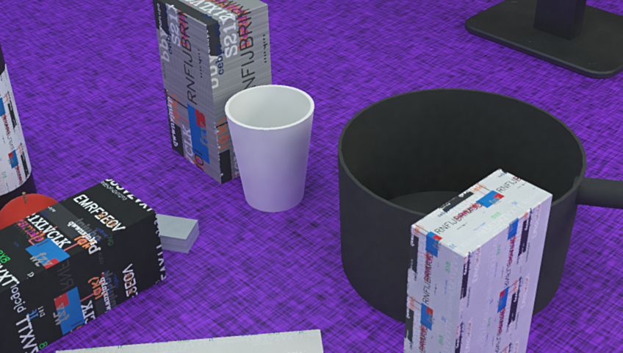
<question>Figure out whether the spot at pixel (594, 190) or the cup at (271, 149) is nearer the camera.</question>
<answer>the spot at pixel (594, 190)</answer>
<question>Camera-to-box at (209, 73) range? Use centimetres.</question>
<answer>~79.9 centimeters</answer>
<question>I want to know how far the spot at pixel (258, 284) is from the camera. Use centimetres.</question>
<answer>~74.5 centimeters</answer>
